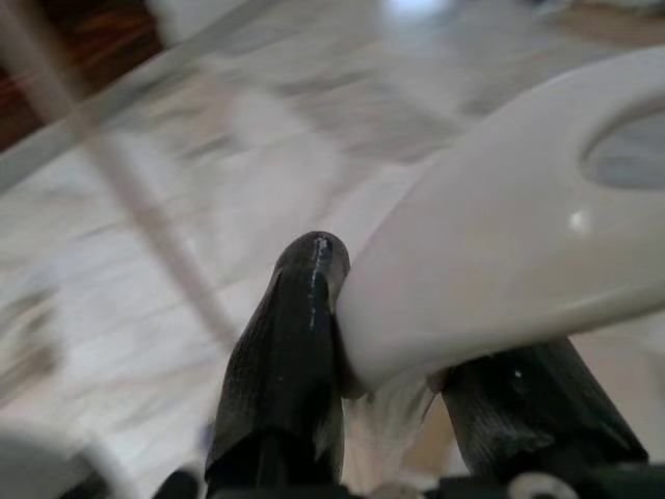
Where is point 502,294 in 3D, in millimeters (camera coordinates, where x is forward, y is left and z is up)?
(75, -30, -9)

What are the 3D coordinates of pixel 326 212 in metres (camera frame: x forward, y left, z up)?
(1.017, 0.014, 0.078)

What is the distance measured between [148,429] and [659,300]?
0.879m

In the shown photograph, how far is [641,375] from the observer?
782mm

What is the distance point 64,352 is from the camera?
0.858 metres

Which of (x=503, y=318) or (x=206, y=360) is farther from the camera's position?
(x=206, y=360)

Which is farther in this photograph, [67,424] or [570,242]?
[67,424]

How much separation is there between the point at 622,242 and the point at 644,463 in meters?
0.041

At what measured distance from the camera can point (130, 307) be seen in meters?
0.902

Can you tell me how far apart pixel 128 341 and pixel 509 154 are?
92.8 cm

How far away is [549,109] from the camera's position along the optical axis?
8.0cm

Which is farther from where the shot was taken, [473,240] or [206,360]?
[206,360]

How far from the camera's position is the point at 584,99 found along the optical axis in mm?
78

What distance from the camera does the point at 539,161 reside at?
0.075m

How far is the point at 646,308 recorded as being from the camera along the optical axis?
67mm

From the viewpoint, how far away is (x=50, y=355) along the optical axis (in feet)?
2.821

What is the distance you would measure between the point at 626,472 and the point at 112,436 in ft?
2.871

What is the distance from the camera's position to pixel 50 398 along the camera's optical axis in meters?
0.815

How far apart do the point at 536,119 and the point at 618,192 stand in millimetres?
21

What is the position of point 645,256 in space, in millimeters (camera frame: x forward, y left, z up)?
(63, -47, -2)
